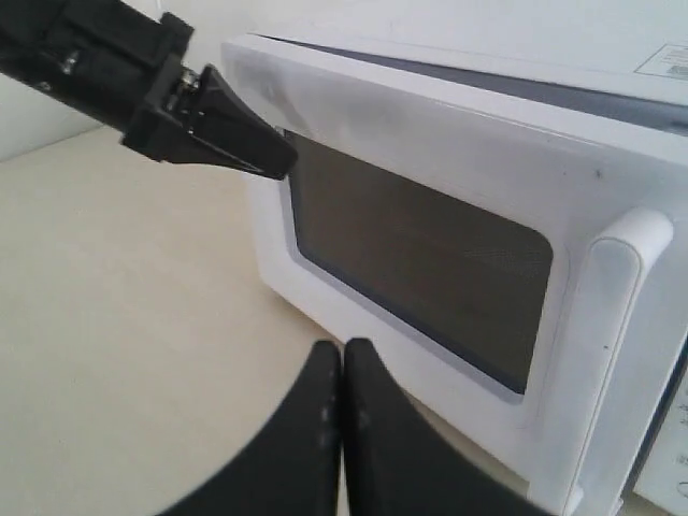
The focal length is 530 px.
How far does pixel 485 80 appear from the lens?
307 millimetres

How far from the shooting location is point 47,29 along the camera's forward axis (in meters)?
0.274

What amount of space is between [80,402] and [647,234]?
1.433 feet

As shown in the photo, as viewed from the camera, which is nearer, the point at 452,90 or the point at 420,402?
the point at 452,90

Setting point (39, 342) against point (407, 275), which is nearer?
point (407, 275)

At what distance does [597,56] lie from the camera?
1.056ft

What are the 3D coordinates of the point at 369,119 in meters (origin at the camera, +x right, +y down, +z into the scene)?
(0.018, -0.075, 0.342)

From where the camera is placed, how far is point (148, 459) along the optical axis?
0.397m

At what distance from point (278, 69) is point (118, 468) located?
31.3 cm

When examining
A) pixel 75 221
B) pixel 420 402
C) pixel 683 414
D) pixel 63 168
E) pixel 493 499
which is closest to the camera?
pixel 493 499

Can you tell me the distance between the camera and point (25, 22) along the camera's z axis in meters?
0.269

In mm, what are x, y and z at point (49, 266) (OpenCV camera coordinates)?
(-341, 36, 625)

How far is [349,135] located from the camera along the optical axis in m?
0.363

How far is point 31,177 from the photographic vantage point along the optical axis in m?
0.835

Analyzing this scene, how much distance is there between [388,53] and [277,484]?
33.5 cm

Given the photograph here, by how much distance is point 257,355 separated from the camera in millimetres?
486

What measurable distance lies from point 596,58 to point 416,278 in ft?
0.603

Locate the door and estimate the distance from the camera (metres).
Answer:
(430, 141), 0.306 metres
